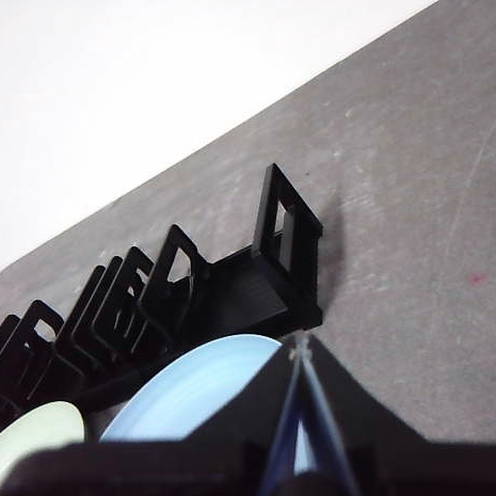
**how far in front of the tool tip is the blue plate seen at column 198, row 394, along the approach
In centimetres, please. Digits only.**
17.3

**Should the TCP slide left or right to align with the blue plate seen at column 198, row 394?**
left

